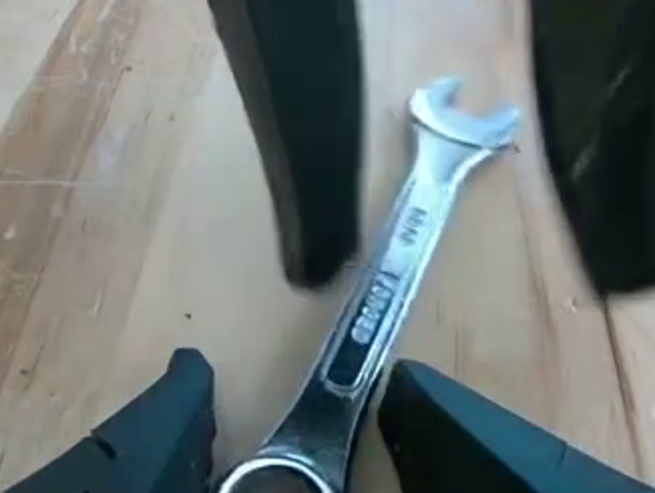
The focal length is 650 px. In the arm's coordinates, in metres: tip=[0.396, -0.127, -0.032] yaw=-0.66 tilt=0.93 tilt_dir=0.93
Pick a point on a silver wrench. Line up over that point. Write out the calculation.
Silver wrench: at (370, 322)
Spot straight below the gripper: (305, 394)
Gap right in the picture ≈ 0.011 m
Gap up in the picture ≈ 0.011 m
Picture right, in the arm's axes = (cos(yaw), sin(yaw)) = (cos(-0.66), sin(-0.66)) = (0.790, -0.613)
Picture up, in the arm's axes = (-sin(yaw), cos(yaw)) = (0.613, 0.790)
Move = gap right × picture right + gap up × picture up = 0.011 × (0.790, -0.613) + 0.011 × (0.613, 0.790) = (0.015, 0.002) m
Target = tip + move = (0.396, -0.127) + (0.015, 0.002) = (0.411, -0.125) m
Length of the move = √(0.015² + 0.002²) = 0.015 m
Lined up to begin with (within 0.02 m)? 0.015 < 0.02, so yes
